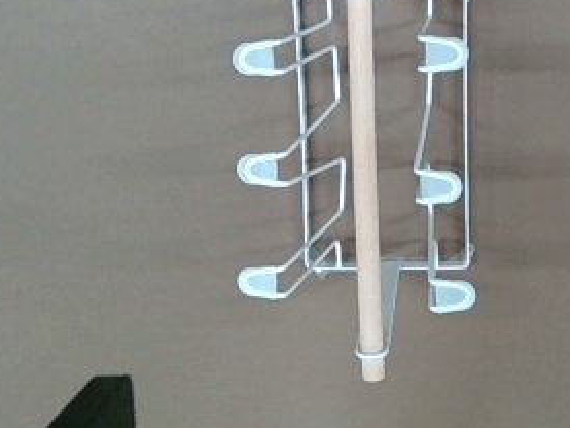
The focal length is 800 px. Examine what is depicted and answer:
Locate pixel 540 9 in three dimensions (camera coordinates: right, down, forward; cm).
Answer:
(19.2, -15.4, 57.2)

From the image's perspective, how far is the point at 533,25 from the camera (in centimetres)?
57.7

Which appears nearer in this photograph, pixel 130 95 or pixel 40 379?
pixel 130 95

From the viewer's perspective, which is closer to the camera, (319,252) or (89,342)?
(319,252)

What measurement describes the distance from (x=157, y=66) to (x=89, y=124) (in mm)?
75

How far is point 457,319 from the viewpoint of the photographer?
658 mm

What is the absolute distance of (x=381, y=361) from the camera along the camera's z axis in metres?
0.49

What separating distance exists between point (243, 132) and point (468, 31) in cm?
19.5

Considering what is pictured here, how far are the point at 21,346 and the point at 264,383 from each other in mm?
210

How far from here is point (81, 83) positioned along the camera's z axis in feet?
2.17

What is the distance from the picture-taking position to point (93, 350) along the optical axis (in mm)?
729

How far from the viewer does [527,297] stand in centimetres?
64.1

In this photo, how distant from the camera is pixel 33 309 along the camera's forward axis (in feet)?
2.39

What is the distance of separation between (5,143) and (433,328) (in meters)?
0.38

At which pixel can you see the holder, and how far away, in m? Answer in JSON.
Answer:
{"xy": [441, 186], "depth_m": 0.465}

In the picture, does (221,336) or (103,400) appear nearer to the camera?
(103,400)

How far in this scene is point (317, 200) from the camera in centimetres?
65.3

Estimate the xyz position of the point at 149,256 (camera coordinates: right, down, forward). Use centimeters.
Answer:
(-10.9, 3.3, 69.4)
